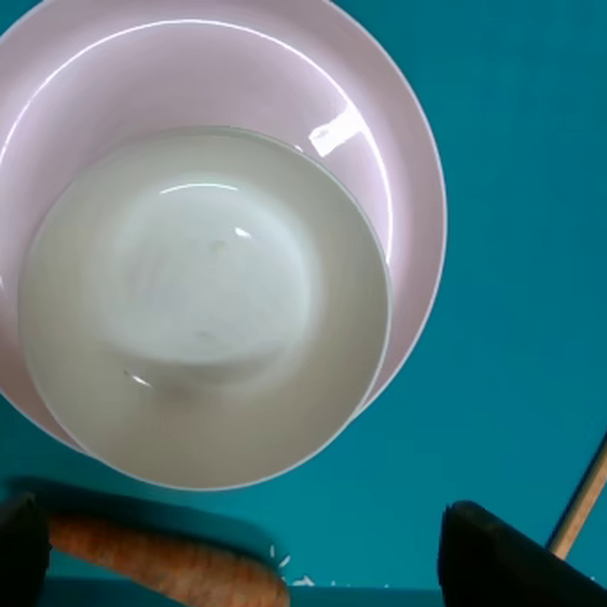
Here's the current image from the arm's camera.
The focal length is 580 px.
1. Can you tell whether the bowl at (202,294) is broader than 10 centimetres? (Y/N)
Y
